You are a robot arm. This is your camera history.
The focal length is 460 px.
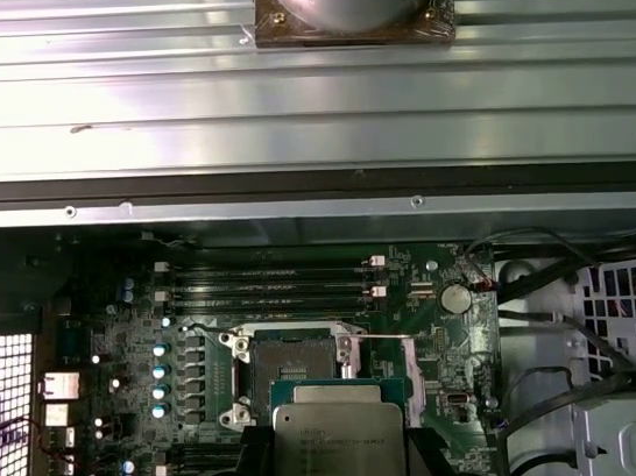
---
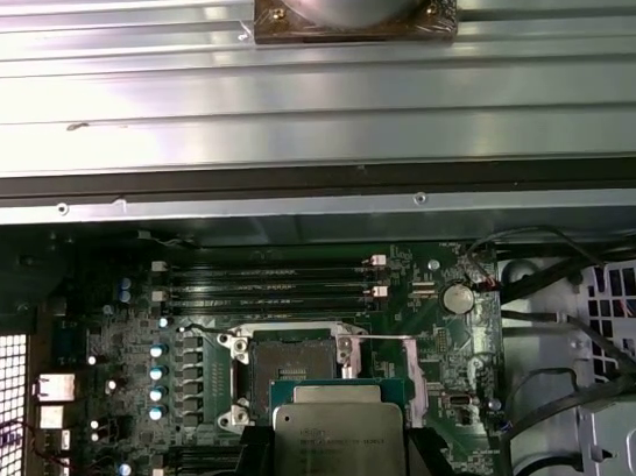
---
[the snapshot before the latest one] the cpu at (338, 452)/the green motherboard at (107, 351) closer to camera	the cpu
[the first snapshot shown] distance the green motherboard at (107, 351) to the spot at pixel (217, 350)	7.9 centimeters
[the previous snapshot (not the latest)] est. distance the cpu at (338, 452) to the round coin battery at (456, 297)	20.1 centimeters
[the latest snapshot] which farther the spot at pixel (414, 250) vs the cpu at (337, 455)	the spot at pixel (414, 250)
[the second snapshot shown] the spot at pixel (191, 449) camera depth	30.2 centimeters
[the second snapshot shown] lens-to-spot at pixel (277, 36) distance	35.7 centimeters
